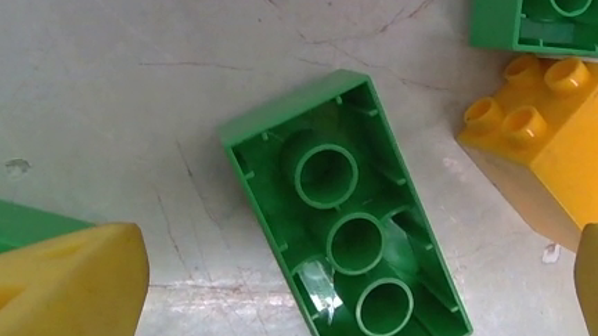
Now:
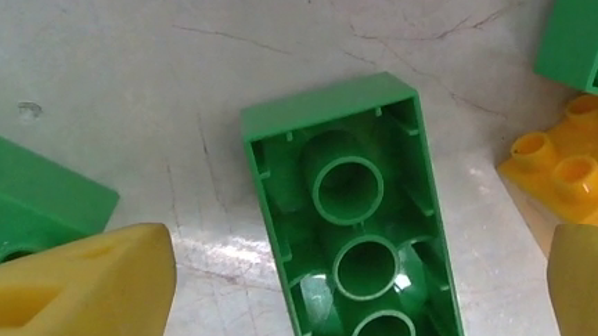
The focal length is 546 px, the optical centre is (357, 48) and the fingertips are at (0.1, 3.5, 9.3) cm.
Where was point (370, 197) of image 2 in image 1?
[347, 179]
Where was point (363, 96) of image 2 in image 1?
[323, 90]
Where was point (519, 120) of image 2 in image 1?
[466, 92]
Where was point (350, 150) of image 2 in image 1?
[321, 140]
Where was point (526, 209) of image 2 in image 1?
[487, 168]
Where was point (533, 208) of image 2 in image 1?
[492, 164]
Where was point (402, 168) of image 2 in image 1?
[370, 150]
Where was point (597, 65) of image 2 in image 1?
[518, 26]
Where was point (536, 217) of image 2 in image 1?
[497, 173]
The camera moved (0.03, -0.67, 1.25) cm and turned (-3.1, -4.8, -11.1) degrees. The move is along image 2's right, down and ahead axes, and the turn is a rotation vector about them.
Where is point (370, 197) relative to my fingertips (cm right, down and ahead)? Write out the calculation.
Same point in image 1: (347, 179)
Lens distortion: small
With the camera's turn undone = (347, 179) rotated by (3.1, 4.8, 11.1) degrees = (370, 148)
Shift in y = 148 - 197 = -49 px
Pixels from centre = 148 - 48 = 100 px
Depth = (focal length * move down - pixels from centre * move ahead) / shift = (546 * (-0.67) - 100 * 1.25) / (-49) = (-365.82 - 125) / (-49) = -490.82 / (-49) = 10.0 cm
Right of the camera = (x - centre x) * depth / focal length = (370 - 357) * 10.0 / 546 = 0.2 cm
Down from the camera = (y - centre y) * depth / focal length = (197 - 48) * 10.0 / 546 = 2.7 cm
Offset = (right, down, depth) - fingertips = (0.2, 2.7, 10.0) - (0.1, 3.5, 9.3) = (0.1, -0.8, 0.7) cm
Between the fingers? maybe
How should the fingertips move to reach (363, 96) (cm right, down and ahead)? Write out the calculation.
Same point in image 1: (323, 90)
Lens distortion: small
With the camera's turn undone = (323, 90) rotated by (3.1, 4.8, 11.1) degrees = (364, 58)
Shift in y = 58 - 96 = -38 px
Pixels from centre = 58 - 48 = 10 px
Depth = (focal length * move down - pixels from centre * move ahead) / shift = (546 * (-0.67) - 10 * 1.25) / (-38) = (-365.82 - 12.5) / (-38) = -378.32 / (-38) = 10.0 cm
Right of the camera = (x - centre x) * depth / focal length = (363 - 357) * 10.0 / 546 = 0.1 cm
Down from the camera = (y - centre y) * depth / focal length = (96 - 48) * 10.0 / 546 = 0.9 cm
Offset = (right, down, depth) - fingertips = (0.1, 0.9, 10.0) - (0.1, 3.5, 9.3) = (0.0, -2.6, 0.7) cm
Between the fingers? no
